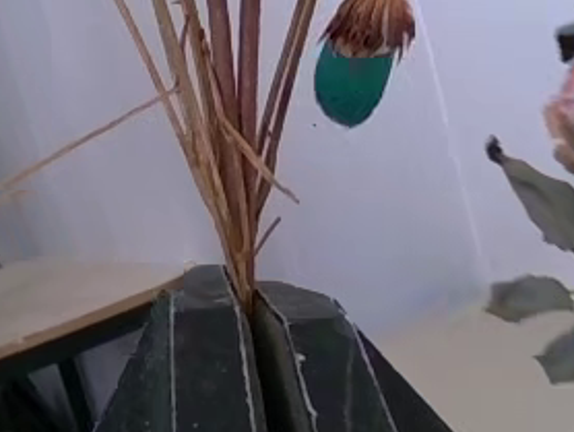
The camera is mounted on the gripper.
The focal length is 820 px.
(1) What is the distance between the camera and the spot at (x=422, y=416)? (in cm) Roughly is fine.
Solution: 7 centimetres
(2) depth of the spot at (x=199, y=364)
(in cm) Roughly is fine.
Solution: 7 centimetres
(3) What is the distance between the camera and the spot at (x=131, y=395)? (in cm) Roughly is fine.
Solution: 7 centimetres
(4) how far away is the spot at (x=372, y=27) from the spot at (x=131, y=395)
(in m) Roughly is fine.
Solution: 0.07 metres
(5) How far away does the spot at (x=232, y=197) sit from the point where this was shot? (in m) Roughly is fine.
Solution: 0.10 metres
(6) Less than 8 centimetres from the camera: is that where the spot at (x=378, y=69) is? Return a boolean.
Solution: False
